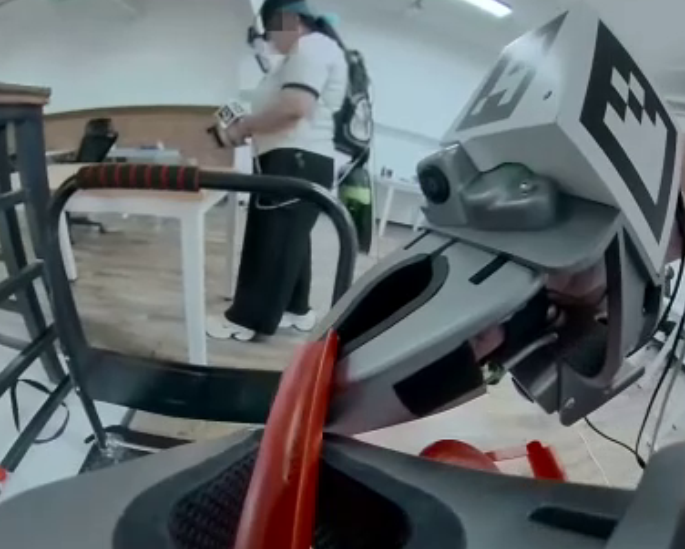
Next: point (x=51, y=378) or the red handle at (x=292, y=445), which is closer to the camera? red handle at (x=292, y=445)
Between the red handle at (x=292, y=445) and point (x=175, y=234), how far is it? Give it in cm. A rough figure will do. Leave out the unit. 285
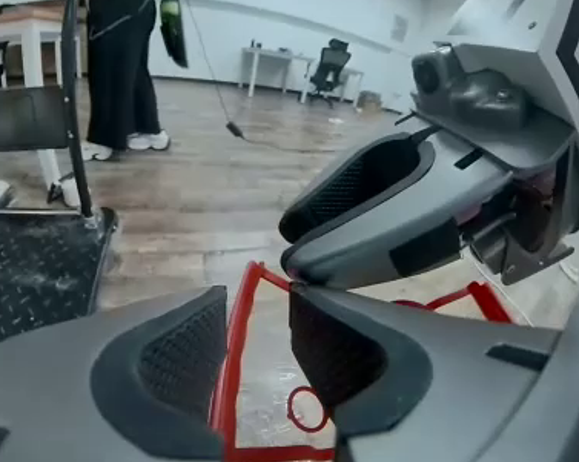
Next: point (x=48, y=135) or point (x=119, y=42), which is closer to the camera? point (x=48, y=135)
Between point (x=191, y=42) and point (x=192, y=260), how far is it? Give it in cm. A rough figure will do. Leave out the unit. 395
